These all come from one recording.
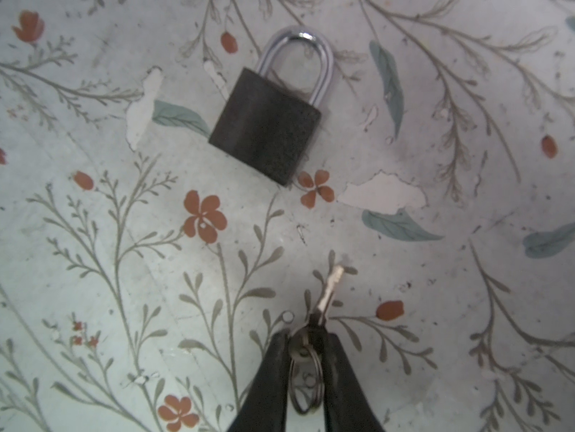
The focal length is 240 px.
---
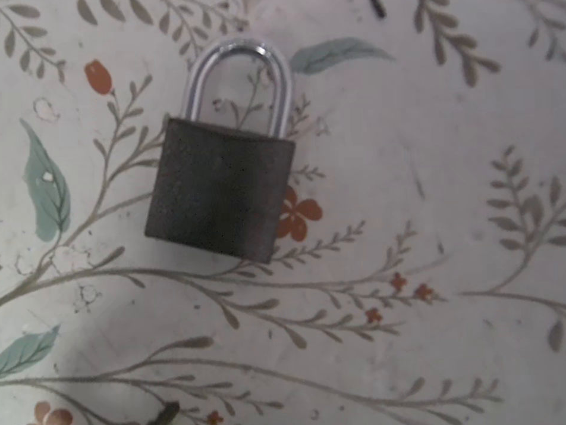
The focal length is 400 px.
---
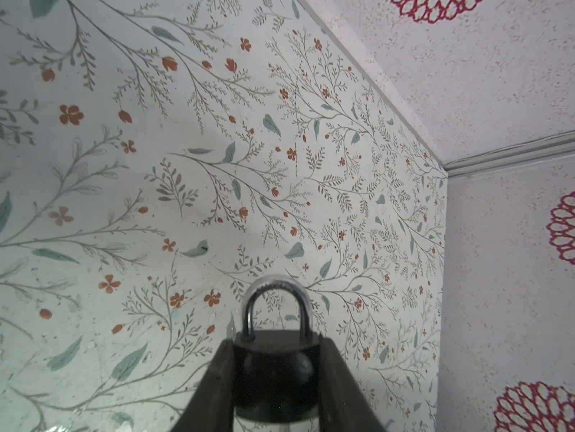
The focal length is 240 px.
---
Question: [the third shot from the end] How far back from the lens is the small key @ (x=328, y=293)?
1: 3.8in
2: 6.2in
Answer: 1

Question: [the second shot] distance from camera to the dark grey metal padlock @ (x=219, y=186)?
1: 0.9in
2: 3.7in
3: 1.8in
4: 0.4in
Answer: 2

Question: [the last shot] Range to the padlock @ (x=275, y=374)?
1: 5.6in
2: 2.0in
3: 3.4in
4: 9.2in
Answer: 3

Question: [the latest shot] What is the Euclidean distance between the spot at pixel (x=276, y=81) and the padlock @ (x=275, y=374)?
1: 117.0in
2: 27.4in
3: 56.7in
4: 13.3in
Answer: 4

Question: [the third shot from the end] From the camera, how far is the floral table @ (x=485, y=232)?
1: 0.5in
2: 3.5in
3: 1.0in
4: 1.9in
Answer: 2

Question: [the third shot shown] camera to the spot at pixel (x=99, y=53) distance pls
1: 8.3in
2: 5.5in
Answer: 1

